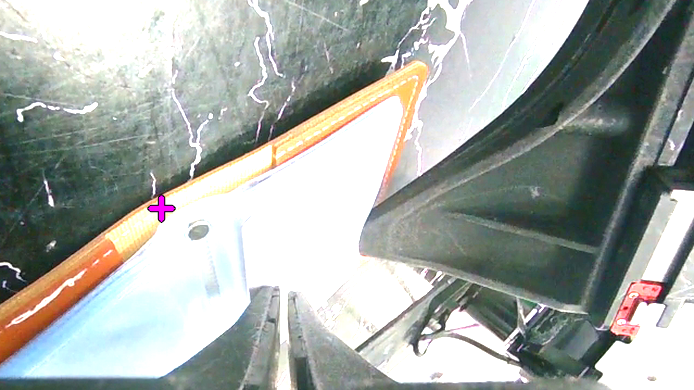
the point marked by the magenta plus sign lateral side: left
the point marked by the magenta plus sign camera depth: 10.4 centimeters
